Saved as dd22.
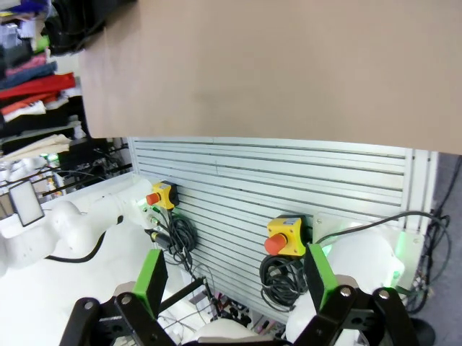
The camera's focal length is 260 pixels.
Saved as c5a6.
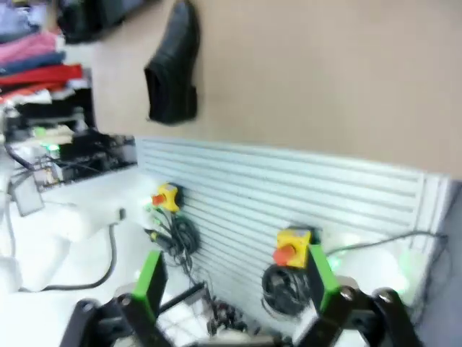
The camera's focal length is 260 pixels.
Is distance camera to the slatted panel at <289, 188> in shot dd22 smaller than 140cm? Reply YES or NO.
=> YES.
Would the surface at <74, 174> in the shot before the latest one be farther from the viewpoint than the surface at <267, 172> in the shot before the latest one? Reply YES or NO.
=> YES.
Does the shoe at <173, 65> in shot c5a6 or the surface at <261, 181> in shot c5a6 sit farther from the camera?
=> The surface at <261, 181> in shot c5a6.
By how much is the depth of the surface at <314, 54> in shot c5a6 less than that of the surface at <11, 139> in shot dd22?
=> 106.3cm.
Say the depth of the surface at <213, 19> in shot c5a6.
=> Around 43.9cm.
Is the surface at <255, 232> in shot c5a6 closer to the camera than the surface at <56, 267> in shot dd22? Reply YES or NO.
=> YES.
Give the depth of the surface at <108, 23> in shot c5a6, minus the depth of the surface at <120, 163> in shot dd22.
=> -240.5cm.
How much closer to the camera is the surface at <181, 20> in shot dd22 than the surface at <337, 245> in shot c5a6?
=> 8.2cm.
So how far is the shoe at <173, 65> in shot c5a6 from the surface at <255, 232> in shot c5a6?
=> Around 47.1cm.
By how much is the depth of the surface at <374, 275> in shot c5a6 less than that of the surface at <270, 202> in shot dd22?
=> 18.4cm.
